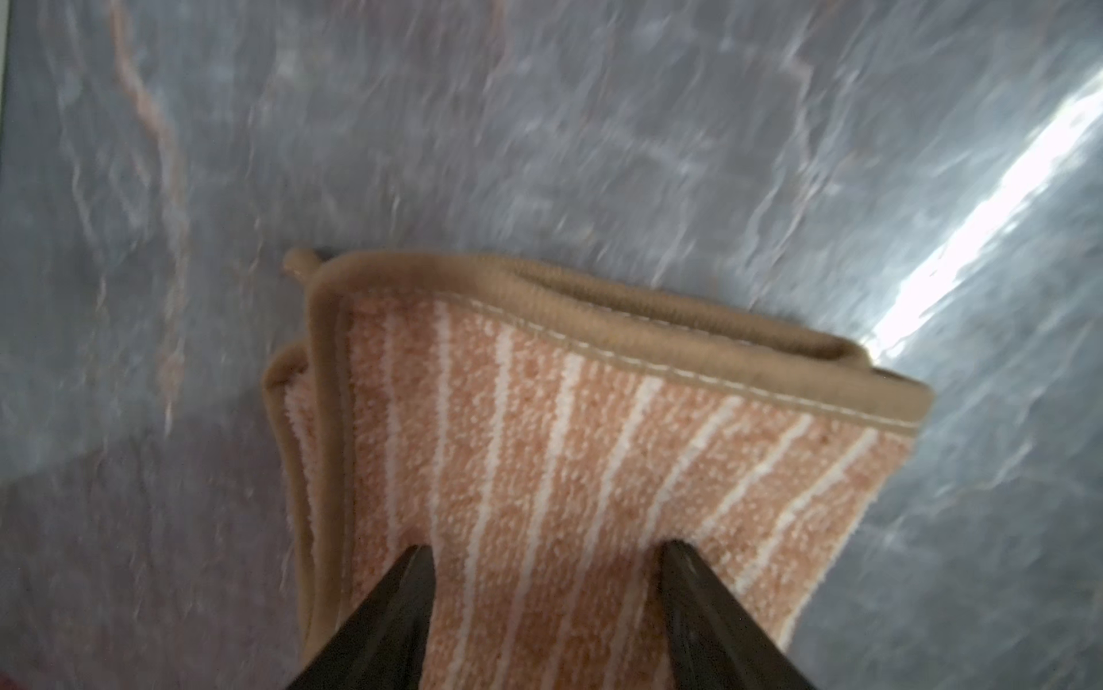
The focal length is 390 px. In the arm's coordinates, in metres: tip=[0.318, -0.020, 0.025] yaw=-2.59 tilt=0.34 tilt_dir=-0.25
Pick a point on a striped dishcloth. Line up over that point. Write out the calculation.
Striped dishcloth: at (596, 477)
Going straight down, the gripper lands at: (551, 552)
Error right in the picture ≈ 0.012 m
Error up in the picture ≈ 0.021 m
Picture right, in the arm's axes = (cos(yaw), sin(yaw)) = (cos(-2.59), sin(-2.59)) = (-0.852, -0.524)
Picture up, in the arm's axes = (-sin(yaw), cos(yaw)) = (0.524, -0.852)
Move = error right · picture right + error up · picture up = 0.012 · (-0.852, -0.524) + 0.021 · (0.524, -0.852) = (0.001, -0.024) m
Target = tip + move = (0.318, -0.020) + (0.001, -0.024) = (0.319, -0.044) m
Length of the move = √(0.001² + (-0.024)²) = 0.024 m
Lined up already (within 0.02 m)? 0.024 ≥ 0.02, so no
